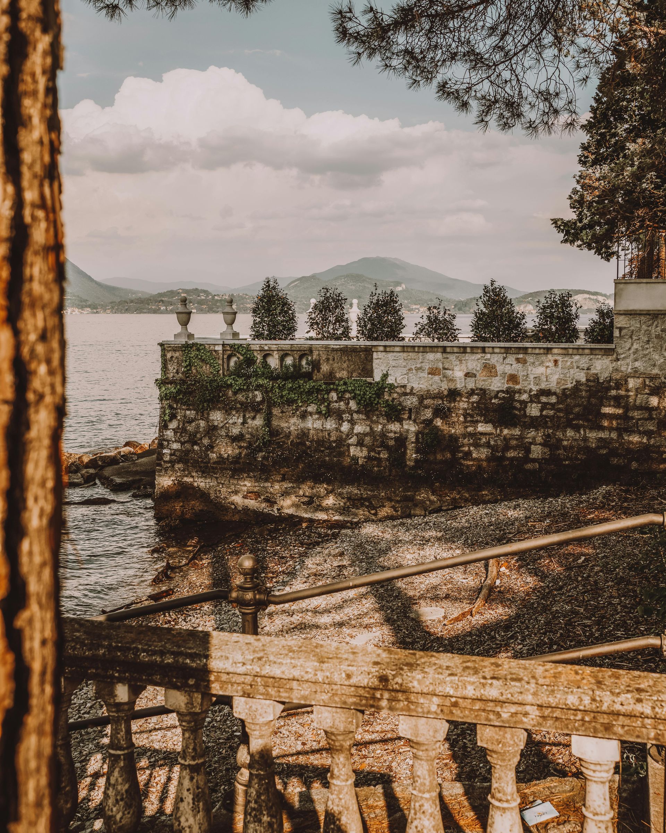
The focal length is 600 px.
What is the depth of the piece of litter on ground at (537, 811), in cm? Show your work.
Endpoints: (522, 818), (554, 807)
True size: about 12.9 cm
Apparent size = sqrt((554 - 522)^2 + (818 - 807)^2) = 34 px
Distance from the camera = focal length * true size / apparent size = 600 * 12.9 / 34 = 227.6 cm
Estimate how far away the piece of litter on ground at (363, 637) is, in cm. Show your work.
Endpoints: (349, 642), (380, 635)
True size: about 36.4 cm
Apparent size = sqrt((380 - 349)^2 + (642 - 635)^2) = 32 px
Distance from the camera = focal length * true size / apparent size = 600 * 36.4 / 32 = 682.5 cm
